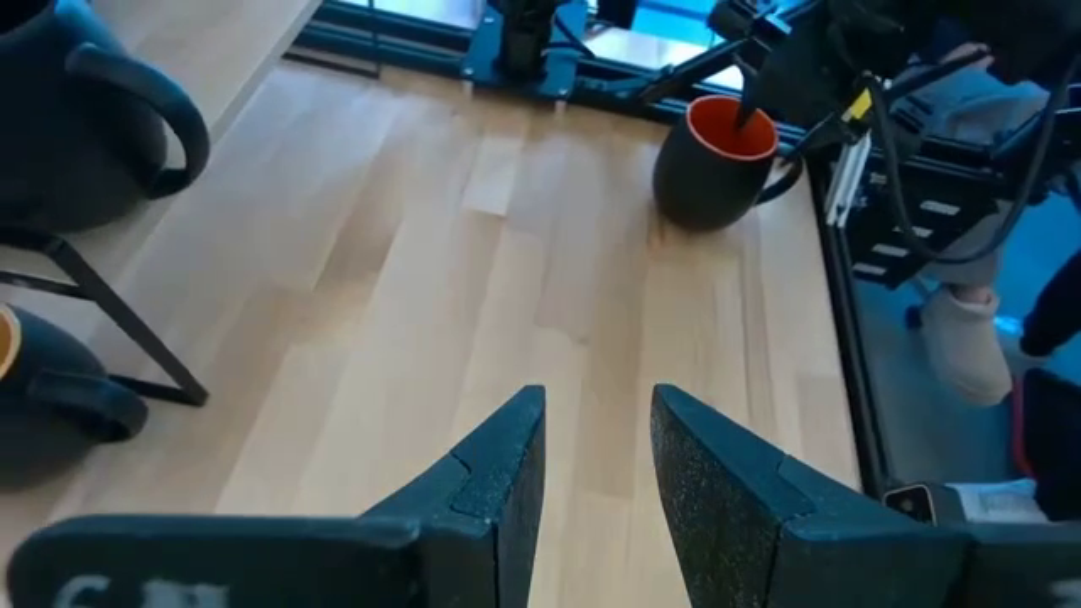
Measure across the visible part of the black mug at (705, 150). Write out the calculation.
Real size ≈ 10.4 cm
Endpoints: (683, 116), (745, 210)
Apparent size = √((745 - 683)² + (210 - 116)²) = 113 px
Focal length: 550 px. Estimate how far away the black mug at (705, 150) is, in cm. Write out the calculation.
Depth = focal length × real size / apparent size = 550 × 10.4 / 113 = 50.6 cm
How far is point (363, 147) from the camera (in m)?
0.555
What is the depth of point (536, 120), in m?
0.616
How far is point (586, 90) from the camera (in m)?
0.627
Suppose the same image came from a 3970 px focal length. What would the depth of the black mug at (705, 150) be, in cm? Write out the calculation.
Depth = focal length × real size / apparent size = 3970 × 10.4 / 113 = 365.4 cm
